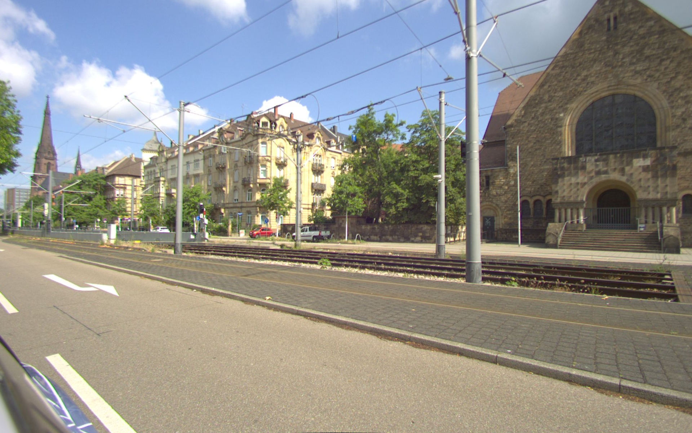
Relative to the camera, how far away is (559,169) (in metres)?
28.0

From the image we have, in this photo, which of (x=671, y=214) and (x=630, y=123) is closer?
(x=671, y=214)

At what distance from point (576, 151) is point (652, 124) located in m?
5.20

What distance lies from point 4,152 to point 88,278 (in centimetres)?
5259

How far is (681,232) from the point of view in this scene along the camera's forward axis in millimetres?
21824

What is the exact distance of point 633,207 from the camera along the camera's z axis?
2741 centimetres

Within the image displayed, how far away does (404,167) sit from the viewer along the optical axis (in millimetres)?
34882

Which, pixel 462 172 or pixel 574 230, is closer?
pixel 574 230

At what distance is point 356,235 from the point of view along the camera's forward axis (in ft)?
122

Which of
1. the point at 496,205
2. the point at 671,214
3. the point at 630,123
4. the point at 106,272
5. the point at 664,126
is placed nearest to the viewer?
the point at 106,272

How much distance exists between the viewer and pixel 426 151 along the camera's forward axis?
3306 cm

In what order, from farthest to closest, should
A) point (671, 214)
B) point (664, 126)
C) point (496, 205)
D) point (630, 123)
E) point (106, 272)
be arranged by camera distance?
1. point (496, 205)
2. point (630, 123)
3. point (664, 126)
4. point (671, 214)
5. point (106, 272)

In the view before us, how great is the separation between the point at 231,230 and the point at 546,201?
136 feet

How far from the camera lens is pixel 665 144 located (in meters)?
27.0

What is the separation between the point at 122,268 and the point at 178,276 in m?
3.10

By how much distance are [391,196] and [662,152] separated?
757 inches

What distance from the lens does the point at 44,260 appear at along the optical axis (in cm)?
1472

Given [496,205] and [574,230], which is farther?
[496,205]

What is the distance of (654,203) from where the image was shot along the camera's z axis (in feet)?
79.9

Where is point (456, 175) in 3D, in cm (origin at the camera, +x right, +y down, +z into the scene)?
(1007, -331, 3128)

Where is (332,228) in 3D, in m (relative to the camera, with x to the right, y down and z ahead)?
(-0.89, 1.46, 39.51)

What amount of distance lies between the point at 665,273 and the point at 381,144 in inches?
993

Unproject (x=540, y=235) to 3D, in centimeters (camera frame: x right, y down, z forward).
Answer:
(1770, 174, 3194)
